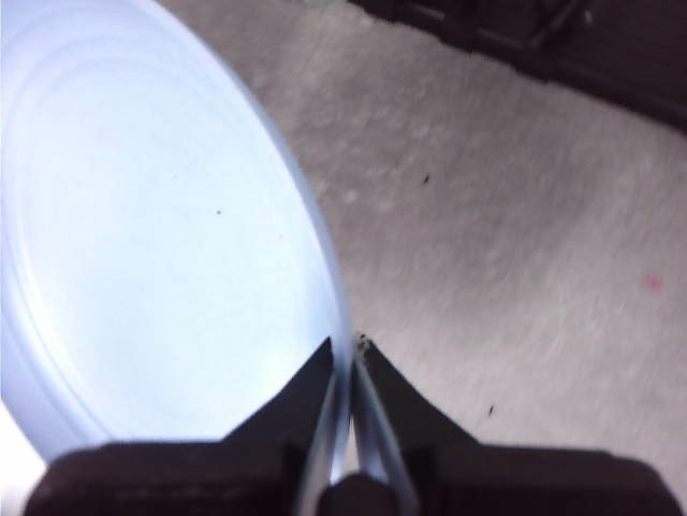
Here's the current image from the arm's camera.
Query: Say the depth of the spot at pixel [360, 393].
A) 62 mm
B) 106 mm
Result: B) 106 mm
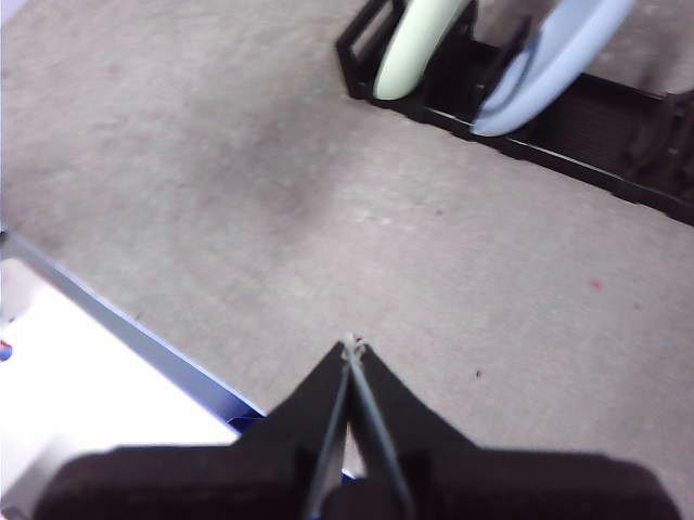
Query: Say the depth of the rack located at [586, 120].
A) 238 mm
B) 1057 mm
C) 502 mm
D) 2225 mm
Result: C) 502 mm
